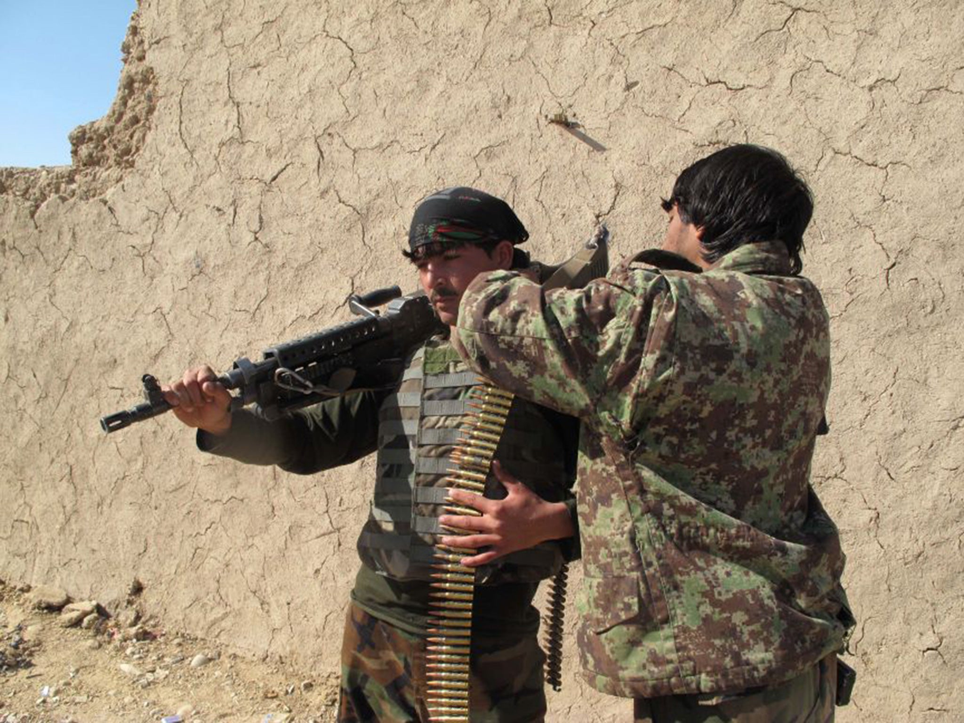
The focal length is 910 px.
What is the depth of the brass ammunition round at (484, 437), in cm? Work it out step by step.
Edge pixels: (459, 439), (501, 435)
Physical span ~ 9.4 cm
Span in pixels = sqrt((501 - 459)**2 + (439 - 435)**2) = 42 px
Depth = focal length * physical span / span in pixels = 910 * 9.4 / 42 = 203.7 cm
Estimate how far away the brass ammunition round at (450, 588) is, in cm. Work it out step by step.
Edge pixels: (430, 588), (475, 586)
Physical span ~ 9.9 cm
Span in pixels = sqrt((475 - 430)**2 + (588 - 586)**2) = 45 px
Depth = focal length * physical span / span in pixels = 910 * 9.9 / 45 = 200.2 cm
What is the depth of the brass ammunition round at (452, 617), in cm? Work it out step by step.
Edge pixels: (427, 617), (472, 618)
Physical span ~ 10.2 cm
Span in pixels = sqrt((472 - 427)**2 + (618 - 617)**2) = 45 px
Depth = focal length * physical span / span in pixels = 910 * 10.2 / 45 = 206.3 cm
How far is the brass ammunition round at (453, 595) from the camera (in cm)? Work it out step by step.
Edge pixels: (428, 599), (474, 594)
Physical span ~ 10.2 cm
Span in pixels = sqrt((474 - 428)**2 + (599 - 594)**2) = 46 px
Depth = focal length * physical span / span in pixels = 910 * 10.2 / 46 = 201.8 cm
